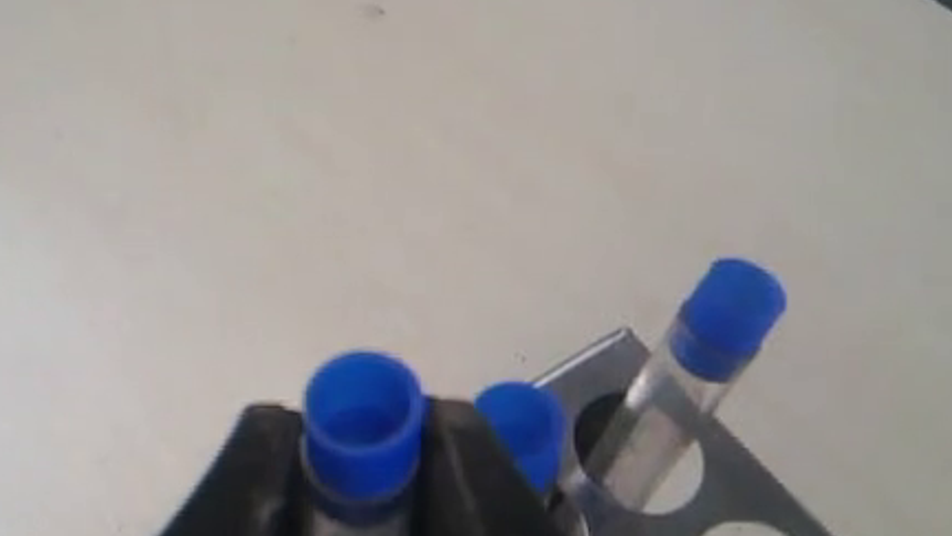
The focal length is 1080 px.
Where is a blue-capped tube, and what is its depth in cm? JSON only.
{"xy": [717, 334], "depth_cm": 15.5}
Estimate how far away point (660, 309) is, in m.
0.303
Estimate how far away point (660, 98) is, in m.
0.363
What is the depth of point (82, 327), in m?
0.278
